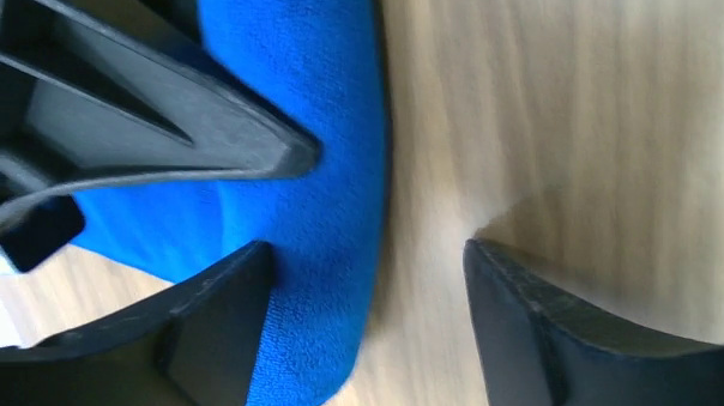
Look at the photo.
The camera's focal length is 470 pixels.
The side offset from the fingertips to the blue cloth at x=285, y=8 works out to 1.9 centimeters to the left.
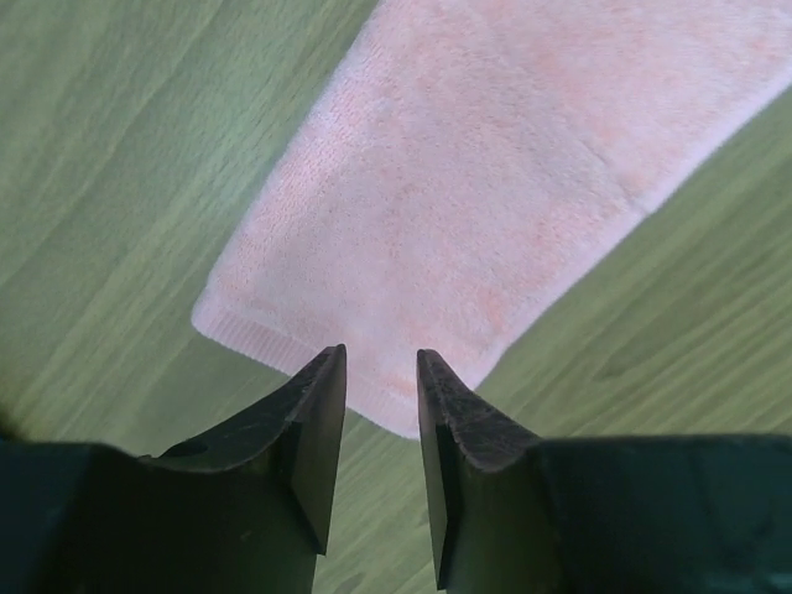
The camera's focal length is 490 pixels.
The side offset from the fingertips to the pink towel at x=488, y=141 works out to 4.0 centimeters to the right.
